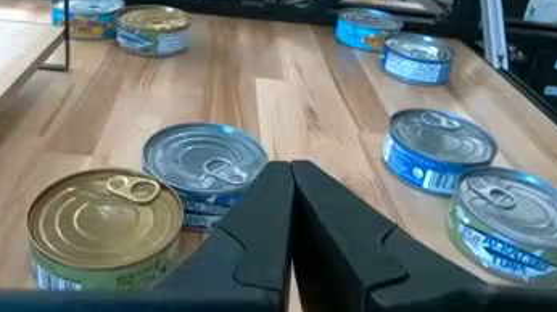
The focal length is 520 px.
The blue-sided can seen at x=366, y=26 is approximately 8.0 centimeters in width.
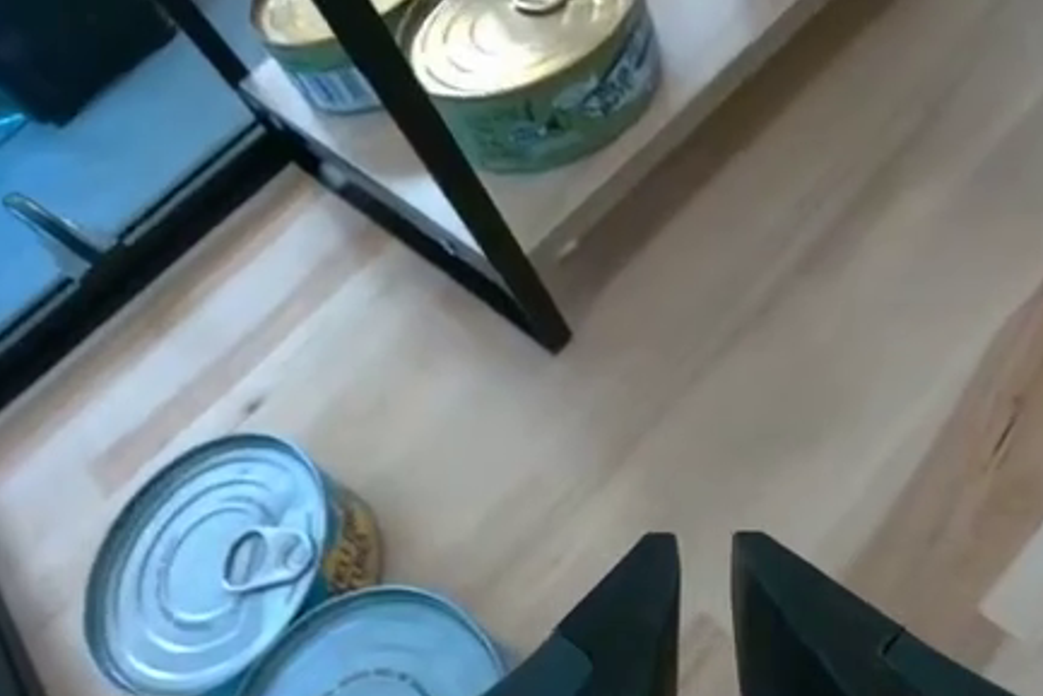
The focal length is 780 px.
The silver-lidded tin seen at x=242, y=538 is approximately 8.8 centimeters in width.
